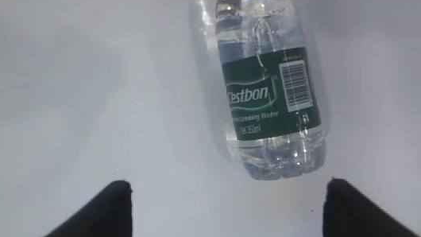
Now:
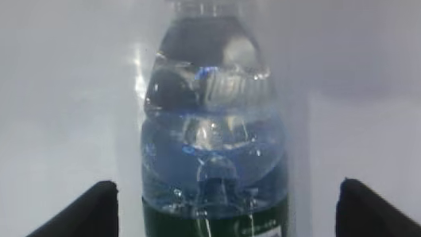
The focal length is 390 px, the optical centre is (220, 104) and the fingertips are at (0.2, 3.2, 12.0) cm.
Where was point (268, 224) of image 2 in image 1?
[296, 57]
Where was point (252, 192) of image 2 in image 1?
[284, 39]
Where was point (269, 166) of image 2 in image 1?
[291, 28]
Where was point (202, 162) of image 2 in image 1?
[254, 26]
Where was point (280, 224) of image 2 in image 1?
[304, 59]
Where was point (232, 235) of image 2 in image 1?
[278, 61]
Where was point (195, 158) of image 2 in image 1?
[250, 22]
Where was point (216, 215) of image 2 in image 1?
[266, 51]
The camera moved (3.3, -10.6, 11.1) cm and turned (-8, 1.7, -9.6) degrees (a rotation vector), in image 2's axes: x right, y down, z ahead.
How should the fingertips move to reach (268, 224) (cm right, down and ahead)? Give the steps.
Match in image 1: (296, 57)
Lens distortion: small
Without the rotation = (296, 57) rotated by (8, -1.7, 9.6) degrees = (297, 14)
Disparity in y = 14 - 224 = -210 px
Pixels from centre = 14 - 104 = -90 px
Depth = (focal length * move down - pixels from centre * move ahead) / disparity = (390 * (-10.6) - (-90) * 11.1) / (-210) = (-4134 - (-999)) / (-210) = -3135 / (-210) = 14.9 cm
Right of the camera = (x - centre x) * depth / focal length = (268 - 220) * 14.9 / 390 = 1.8 cm
Down from the camera = (y - centre y) * depth / focal length = (224 - 104) * 14.9 / 390 = 4.6 cm
Offset = (right, down, depth) - fingertips = (1.8, 4.6, 14.9) - (0.2, 3.2, 12.0) = (1.6, 1.4, 2.9) cm
If I closed now, would that point be between the fingertips? no
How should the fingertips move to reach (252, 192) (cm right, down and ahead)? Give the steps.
Match in image 1: (284, 39)
Lens distortion: small
Without the rotation = (284, 39) rotated by (8, -1.7, 9.6) degrees = (289, -7)
Disparity in y = -7 - 192 = -199 px
Pixels from centre = -7 - 104 = -111 px
Depth = (focal length * move down - pixels from centre * move ahead) / disparity = (390 * (-10.6) - (-111) * 11.1) / (-199) = (-4134 - (-1232.1)) / (-199) = -2901.9 / (-199) = 14.6 cm
Right of the camera = (x - centre x) * depth / focal length = (252 - 220) * 14.6 / 390 = 1.2 cm
Down from the camera = (y - centre y) * depth / focal length = (192 - 104) * 14.6 / 390 = 3.3 cm
Offset = (right, down, depth) - fingertips = (1.2, 3.3, 14.6) - (0.2, 3.2, 12.0) = (1.0, 0.1, 2.6) cm
If I closed now, would that point be between the fingertips? no
